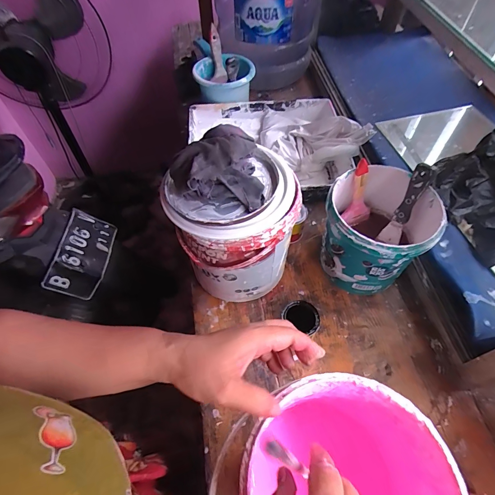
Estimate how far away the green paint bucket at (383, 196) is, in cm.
53.5
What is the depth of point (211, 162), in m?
0.370
